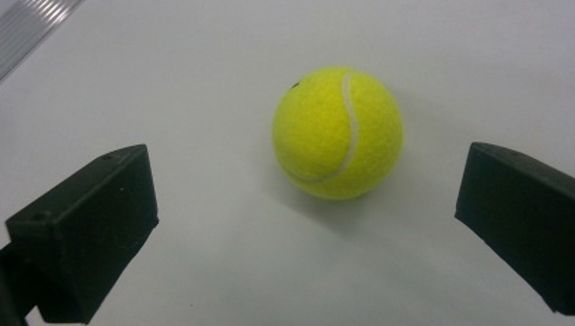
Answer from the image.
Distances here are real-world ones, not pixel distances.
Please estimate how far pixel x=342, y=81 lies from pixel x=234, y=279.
0.123 meters
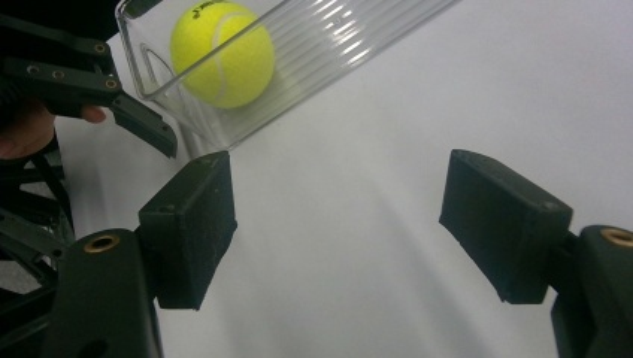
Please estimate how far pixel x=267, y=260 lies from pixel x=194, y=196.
0.129 meters
